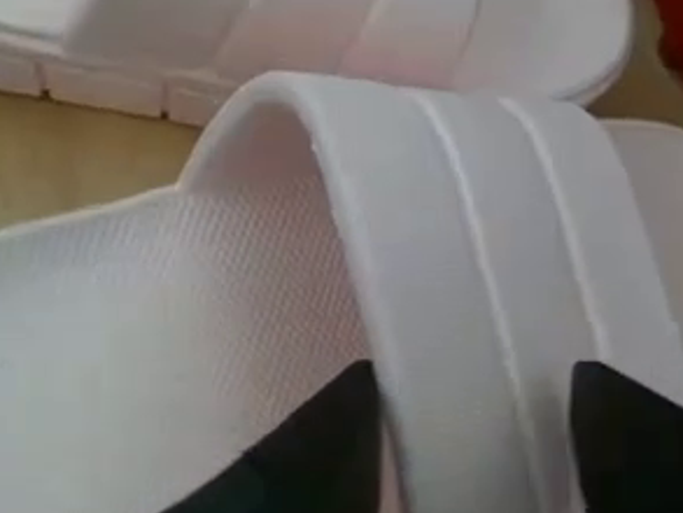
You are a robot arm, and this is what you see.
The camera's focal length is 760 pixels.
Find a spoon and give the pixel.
No spoon visible.
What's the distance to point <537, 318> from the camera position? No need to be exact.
Approx. 0.11 metres.
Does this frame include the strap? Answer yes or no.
Yes.
